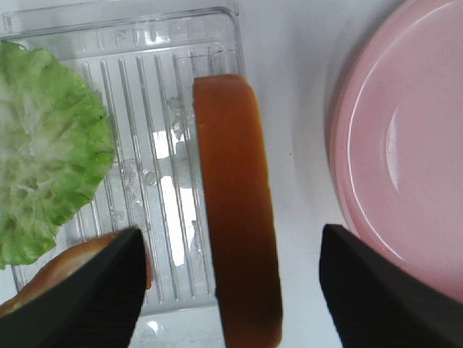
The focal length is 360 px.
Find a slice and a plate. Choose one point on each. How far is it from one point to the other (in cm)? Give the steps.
Slice: at (235, 177), depth ~ 9.3 cm
Plate: at (396, 146), depth ~ 23.1 cm
Difference in the image plane ~ 10.6 cm
Depth difference = 23.1 - 9.3 = 13.8 cm
Distance = sqrt(difference in the image plane**2 + depth difference**2) = sqrt(10.6**2 + 13.8**2) = 17.4 cm
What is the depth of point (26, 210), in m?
0.193
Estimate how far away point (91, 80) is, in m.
0.223
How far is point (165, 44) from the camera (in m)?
0.221
